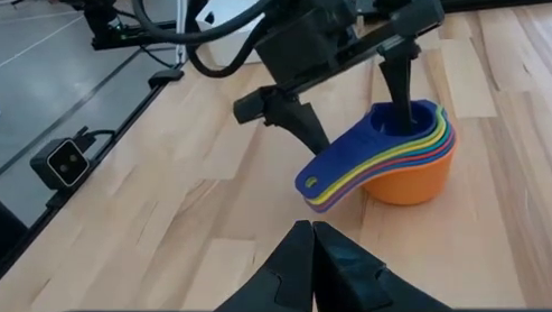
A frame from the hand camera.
> Report the point-to-point distance between the spot at (508, 232) and the measuring cups at (395, 155). Give it in centimeters.
10.9
> Judging by depth only, is the spot at (339, 264) nearer to the viewer than the spot at (508, 232)? (yes/no)
Yes
> Check which of the spot at (29, 203) and the measuring cups at (395, 155) is farther from the camera.
spot at (29, 203)
